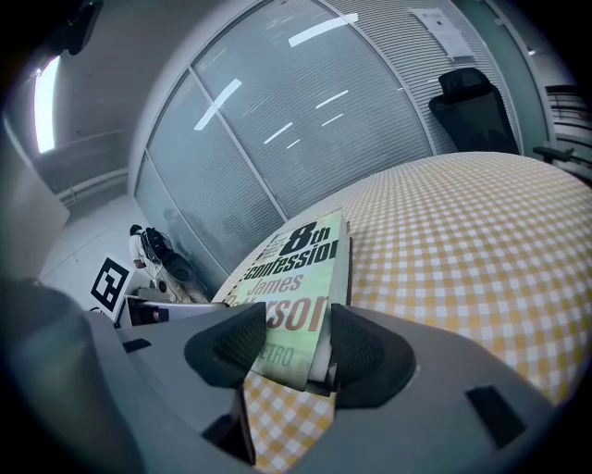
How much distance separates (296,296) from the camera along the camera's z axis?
108 millimetres

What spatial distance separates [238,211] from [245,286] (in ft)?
3.42

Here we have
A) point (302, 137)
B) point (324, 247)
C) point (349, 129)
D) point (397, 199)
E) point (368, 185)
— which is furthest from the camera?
point (302, 137)

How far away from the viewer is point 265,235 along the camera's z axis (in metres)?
1.15

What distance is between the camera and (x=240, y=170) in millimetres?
931

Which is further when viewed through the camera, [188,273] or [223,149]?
[188,273]

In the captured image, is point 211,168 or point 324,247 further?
point 211,168

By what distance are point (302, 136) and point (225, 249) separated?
124.6 cm

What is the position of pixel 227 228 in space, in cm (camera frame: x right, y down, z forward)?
(-65.2, -7.6, 122.0)

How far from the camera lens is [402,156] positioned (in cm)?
64.2

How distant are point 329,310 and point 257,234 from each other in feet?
3.72

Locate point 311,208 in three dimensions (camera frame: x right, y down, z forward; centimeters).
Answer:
(7.3, -14.6, 72.6)

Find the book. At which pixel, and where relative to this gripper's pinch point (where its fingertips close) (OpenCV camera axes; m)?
(301,255), offset (0.011, -0.034, 0.039)

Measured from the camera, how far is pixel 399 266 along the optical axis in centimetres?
15.2

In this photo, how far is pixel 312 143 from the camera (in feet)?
2.44

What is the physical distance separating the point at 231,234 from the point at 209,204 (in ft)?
1.15

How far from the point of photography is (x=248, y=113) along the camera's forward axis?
723 millimetres

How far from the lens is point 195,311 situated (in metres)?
0.11
